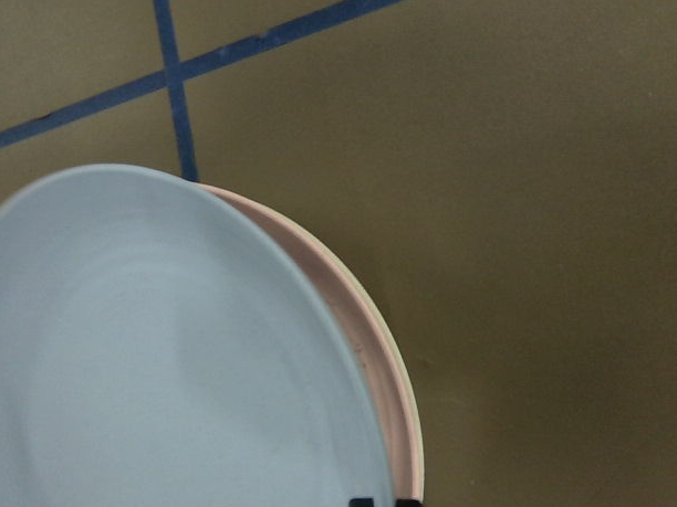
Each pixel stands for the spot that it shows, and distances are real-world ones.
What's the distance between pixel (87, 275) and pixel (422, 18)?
18.0cm.
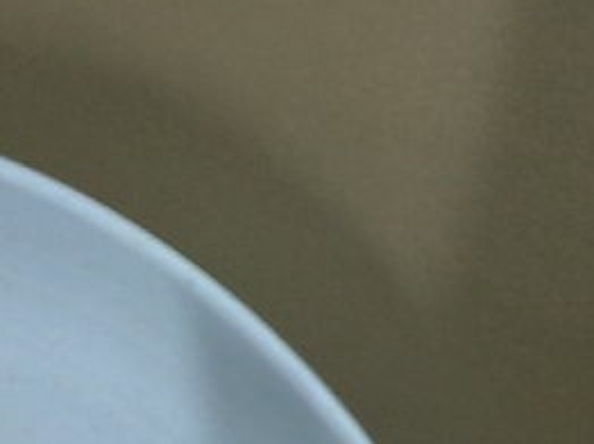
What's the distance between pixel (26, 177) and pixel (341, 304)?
5.0cm.
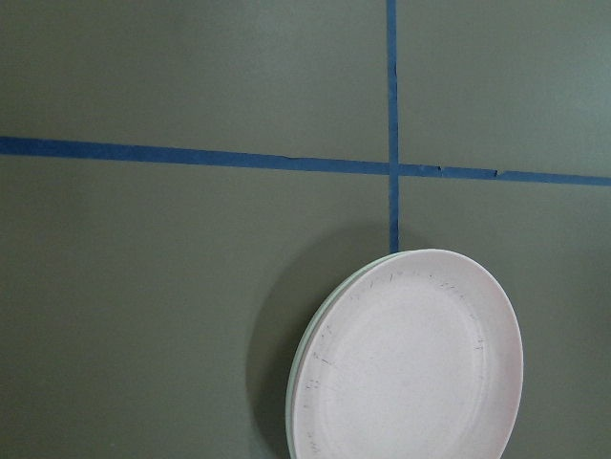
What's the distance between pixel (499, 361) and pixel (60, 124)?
38.5cm.
